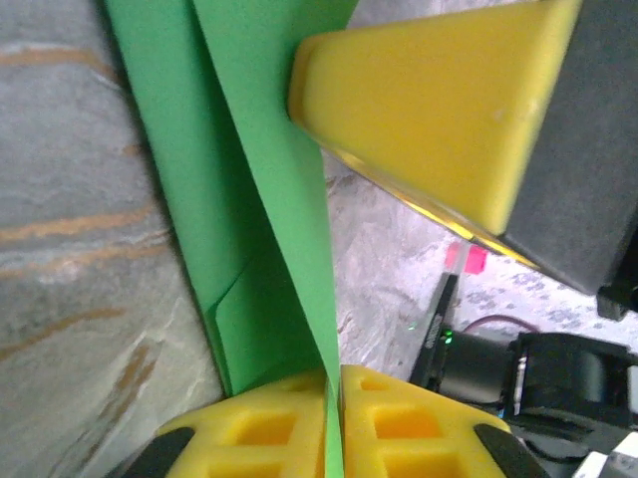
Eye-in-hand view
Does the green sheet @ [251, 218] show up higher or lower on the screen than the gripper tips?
Higher.

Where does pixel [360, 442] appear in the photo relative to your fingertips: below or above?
Below.

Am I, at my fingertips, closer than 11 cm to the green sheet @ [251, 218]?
Yes.

